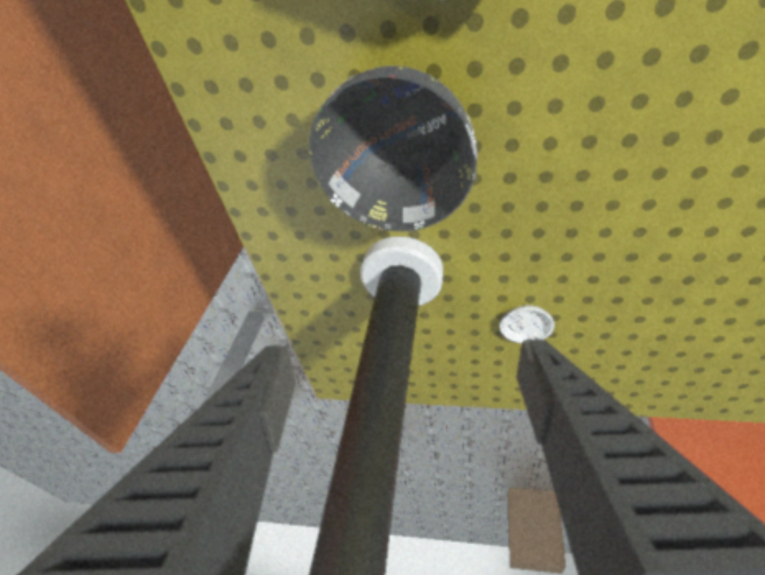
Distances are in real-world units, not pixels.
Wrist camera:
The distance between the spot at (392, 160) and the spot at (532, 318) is 256 mm.
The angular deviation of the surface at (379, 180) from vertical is 30°.
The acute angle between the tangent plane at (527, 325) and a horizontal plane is 1°.
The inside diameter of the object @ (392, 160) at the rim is 122 mm.
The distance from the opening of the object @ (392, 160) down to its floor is 62 mm.
